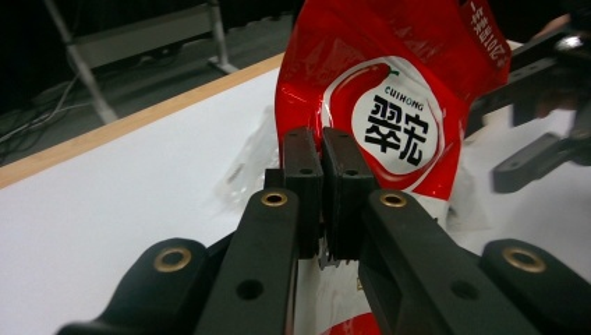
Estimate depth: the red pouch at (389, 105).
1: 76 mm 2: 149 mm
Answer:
2
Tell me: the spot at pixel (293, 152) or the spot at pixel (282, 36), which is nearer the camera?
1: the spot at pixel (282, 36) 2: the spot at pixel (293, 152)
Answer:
2
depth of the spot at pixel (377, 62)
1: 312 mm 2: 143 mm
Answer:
2
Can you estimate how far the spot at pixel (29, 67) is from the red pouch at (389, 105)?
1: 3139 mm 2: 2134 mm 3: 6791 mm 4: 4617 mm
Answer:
2
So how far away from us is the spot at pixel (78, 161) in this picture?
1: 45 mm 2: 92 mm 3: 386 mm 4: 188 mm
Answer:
3
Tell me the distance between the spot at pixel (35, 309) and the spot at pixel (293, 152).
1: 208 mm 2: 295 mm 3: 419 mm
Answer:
2
